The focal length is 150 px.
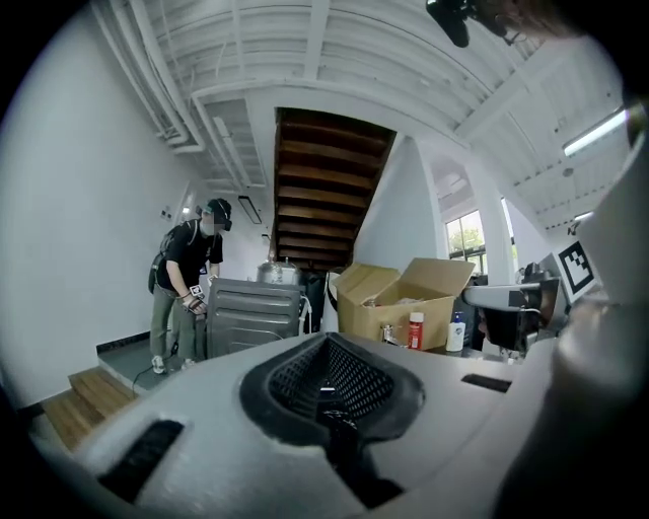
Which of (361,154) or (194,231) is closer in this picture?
(194,231)

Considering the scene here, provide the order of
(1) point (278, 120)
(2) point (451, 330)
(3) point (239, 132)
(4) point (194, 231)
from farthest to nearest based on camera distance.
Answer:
(3) point (239, 132) → (1) point (278, 120) → (4) point (194, 231) → (2) point (451, 330)

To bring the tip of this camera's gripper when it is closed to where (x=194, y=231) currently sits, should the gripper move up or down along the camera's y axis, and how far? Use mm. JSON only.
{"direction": "up", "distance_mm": 239}

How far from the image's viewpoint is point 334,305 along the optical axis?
156.9 centimetres

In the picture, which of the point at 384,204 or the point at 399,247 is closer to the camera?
the point at 399,247

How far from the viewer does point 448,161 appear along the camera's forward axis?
158.2 cm

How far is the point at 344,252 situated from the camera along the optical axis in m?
2.811

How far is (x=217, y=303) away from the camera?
707 millimetres

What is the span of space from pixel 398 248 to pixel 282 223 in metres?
1.670

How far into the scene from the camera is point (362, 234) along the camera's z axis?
97.35 inches

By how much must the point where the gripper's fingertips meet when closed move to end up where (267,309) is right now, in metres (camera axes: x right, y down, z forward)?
(-0.315, 0.217, 0.644)

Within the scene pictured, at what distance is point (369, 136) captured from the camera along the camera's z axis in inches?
54.24

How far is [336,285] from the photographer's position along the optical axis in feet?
3.491

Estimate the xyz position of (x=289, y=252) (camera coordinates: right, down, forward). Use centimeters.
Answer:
(-64.8, -10.0, 270.1)

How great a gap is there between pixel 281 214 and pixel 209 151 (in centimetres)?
128.2

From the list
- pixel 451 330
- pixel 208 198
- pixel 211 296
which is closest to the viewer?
pixel 451 330

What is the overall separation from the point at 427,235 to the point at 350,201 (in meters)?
1.166

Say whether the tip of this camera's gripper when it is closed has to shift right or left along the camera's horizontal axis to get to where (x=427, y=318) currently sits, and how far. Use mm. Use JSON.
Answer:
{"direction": "right", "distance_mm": 489}

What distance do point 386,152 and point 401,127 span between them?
369 mm

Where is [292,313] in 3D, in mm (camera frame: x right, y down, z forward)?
(-175, 293, 773)

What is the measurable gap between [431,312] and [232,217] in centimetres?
379.1

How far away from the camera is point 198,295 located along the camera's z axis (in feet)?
2.488

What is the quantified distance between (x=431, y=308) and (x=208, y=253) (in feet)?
4.935

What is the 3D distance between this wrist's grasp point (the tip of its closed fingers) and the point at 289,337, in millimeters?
761

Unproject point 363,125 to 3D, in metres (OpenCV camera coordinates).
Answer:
(0.414, -1.458, 1.331)

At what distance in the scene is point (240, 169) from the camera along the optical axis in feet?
6.049

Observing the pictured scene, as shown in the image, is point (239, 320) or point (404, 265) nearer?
point (239, 320)
